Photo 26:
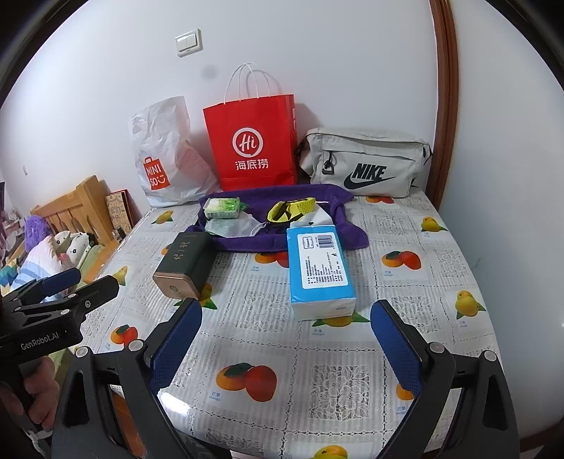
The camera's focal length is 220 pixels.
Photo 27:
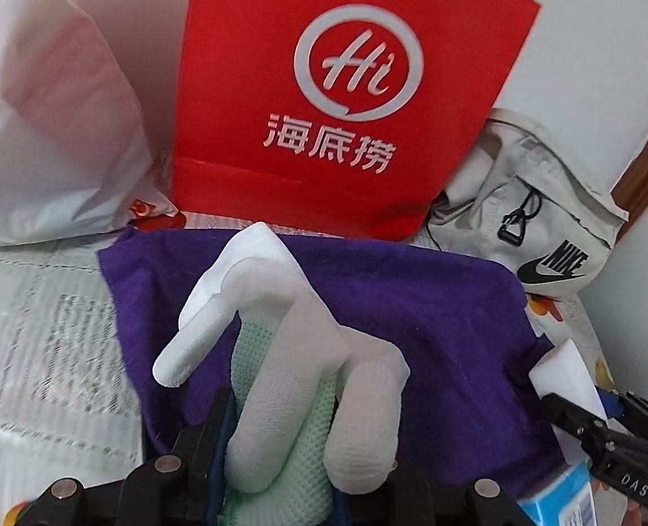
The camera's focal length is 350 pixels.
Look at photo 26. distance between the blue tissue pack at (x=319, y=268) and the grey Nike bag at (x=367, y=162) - 0.351 m
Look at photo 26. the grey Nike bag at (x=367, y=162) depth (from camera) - 0.511 m
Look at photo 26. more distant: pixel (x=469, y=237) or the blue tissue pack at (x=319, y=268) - Pixel (x=469, y=237)
